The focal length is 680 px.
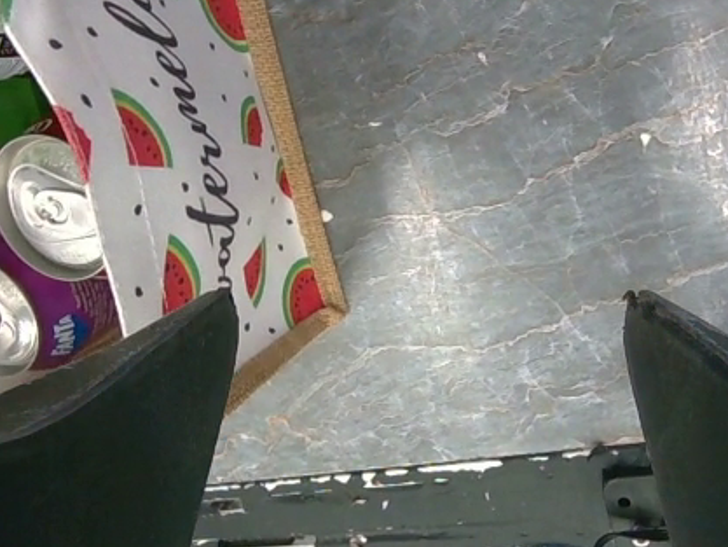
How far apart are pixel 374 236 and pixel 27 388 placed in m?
0.251

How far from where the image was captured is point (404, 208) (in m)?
0.331

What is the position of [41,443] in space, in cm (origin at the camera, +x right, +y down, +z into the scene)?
(-3.6, 1.9, 8.1)

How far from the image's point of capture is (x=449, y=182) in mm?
318

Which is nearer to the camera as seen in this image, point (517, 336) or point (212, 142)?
point (212, 142)

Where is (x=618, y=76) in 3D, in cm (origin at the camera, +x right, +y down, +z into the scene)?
(10.8, -8.4, 27.5)

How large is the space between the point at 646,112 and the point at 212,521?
0.360 m

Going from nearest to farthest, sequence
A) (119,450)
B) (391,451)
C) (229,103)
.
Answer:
(119,450)
(229,103)
(391,451)

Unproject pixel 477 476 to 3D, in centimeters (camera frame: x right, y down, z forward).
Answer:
(6.3, 11.0, 37.3)

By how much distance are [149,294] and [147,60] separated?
3.25 inches

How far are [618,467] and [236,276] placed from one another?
0.214 m

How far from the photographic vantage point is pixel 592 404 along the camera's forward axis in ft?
1.100

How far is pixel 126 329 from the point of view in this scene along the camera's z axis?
8.34 inches

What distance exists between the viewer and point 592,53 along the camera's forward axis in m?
0.276

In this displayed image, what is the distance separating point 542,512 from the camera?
36.7 centimetres

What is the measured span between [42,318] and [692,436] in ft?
0.809

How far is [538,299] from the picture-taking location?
325 millimetres

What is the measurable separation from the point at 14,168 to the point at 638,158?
9.65 inches

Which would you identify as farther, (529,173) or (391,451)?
(391,451)

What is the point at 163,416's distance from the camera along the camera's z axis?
4.48 inches

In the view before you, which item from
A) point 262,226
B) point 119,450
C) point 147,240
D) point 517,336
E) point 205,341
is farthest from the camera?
point 517,336

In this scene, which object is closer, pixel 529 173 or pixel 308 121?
pixel 529 173

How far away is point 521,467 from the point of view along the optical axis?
1.188 ft
